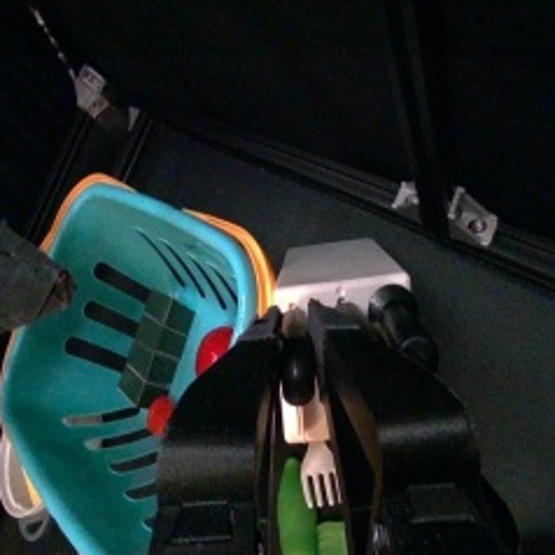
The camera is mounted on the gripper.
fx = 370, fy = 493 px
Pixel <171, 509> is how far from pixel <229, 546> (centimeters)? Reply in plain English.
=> From pixel <229, 546> to pixel <171, 509> it is 1.3 centimeters.
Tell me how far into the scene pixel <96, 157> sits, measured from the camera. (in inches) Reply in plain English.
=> The distance from the camera to pixel <96, 157> is 24.4 inches.
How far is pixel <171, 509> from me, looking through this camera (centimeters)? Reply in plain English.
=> In this image, the depth of pixel <171, 509> is roughly 7.0 centimeters.
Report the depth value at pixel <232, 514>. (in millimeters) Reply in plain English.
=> The depth of pixel <232, 514> is 69 millimeters.
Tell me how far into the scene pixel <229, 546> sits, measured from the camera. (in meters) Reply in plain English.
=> Pixel <229, 546> has a depth from the camera of 0.066 meters.
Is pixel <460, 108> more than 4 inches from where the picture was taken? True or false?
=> True
